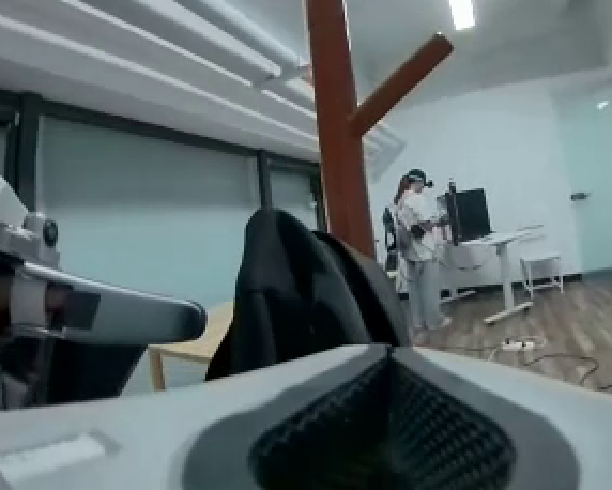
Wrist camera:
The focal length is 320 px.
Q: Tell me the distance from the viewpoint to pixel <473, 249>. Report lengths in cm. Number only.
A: 345
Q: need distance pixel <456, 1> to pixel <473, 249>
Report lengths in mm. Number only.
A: 2696
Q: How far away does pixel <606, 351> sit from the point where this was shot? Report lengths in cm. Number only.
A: 158
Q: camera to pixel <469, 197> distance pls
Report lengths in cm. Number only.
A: 295
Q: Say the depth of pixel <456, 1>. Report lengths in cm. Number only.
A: 211
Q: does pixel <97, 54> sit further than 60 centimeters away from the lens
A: yep
